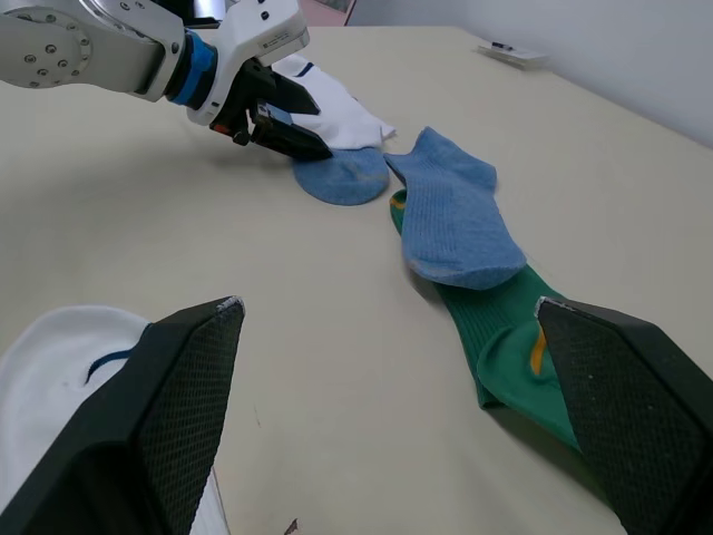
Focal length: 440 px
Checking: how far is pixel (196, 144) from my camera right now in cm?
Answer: about 36 centimetres
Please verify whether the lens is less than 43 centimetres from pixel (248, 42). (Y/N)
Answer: Y
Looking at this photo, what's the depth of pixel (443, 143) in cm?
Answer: about 40 centimetres
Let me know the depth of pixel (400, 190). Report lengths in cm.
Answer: about 35 centimetres
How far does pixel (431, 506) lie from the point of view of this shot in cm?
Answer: about 19 centimetres
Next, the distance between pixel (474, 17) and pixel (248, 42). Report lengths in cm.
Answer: about 65 centimetres
